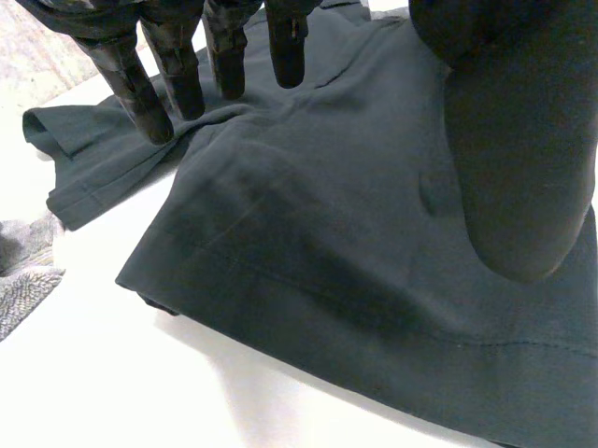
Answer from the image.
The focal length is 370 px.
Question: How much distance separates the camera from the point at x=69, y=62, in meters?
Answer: 0.623 meters

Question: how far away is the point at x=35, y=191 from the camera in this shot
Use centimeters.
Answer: 41.2 centimeters

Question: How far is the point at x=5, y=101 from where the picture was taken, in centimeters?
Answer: 58.3 centimeters

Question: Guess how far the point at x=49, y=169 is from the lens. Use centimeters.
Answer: 44.0 centimeters

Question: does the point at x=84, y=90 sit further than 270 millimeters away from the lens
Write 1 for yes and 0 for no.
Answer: 1

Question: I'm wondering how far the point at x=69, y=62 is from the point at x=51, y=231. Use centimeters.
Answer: 41.9 centimeters

